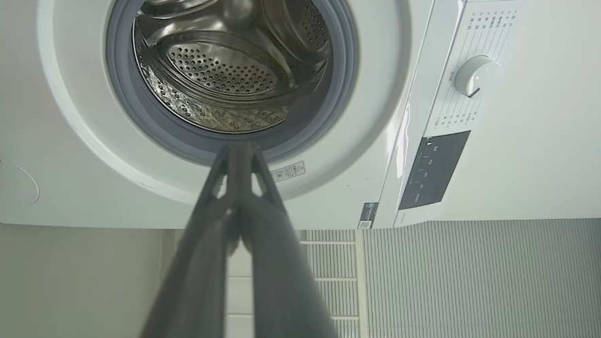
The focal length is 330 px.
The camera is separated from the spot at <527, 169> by 66.2 cm.
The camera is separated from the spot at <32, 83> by 40.1 cm.
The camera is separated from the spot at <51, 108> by 42.8 cm.
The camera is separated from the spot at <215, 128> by 55.6 cm.
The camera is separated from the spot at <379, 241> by 225.8 cm.
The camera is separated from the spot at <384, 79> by 47.3 cm.
